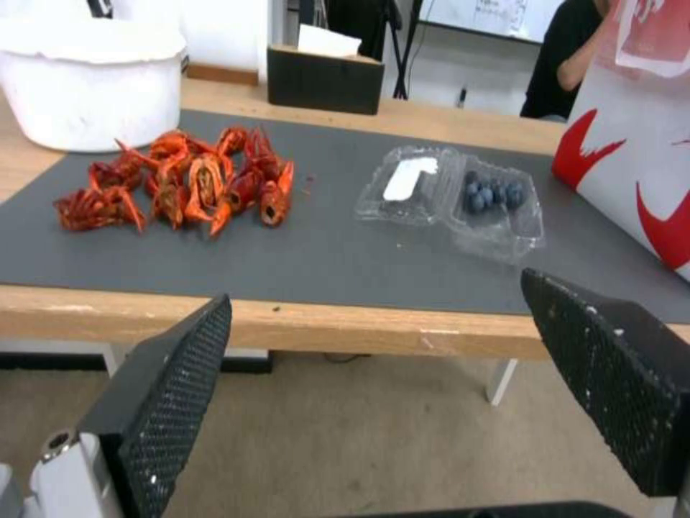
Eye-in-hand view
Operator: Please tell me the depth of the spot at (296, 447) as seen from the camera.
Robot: 107.9 cm
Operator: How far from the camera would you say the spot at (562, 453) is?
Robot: 123.0 cm
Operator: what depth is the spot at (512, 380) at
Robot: 143.1 cm
